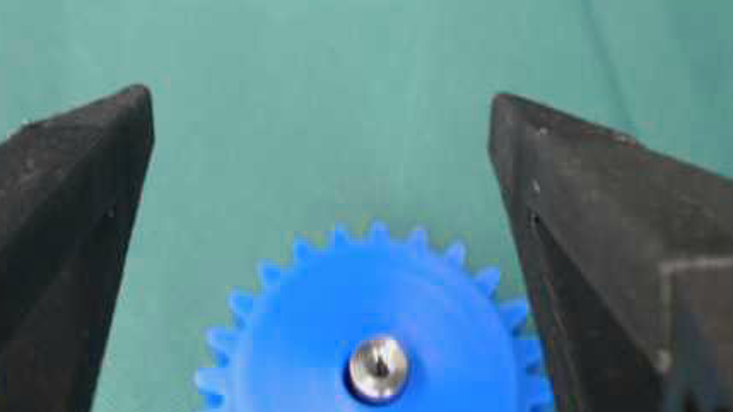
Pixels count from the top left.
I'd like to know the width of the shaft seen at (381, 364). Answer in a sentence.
I'd estimate 1.3 centimetres.

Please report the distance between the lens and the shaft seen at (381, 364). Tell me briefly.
Close to 22.6 centimetres.

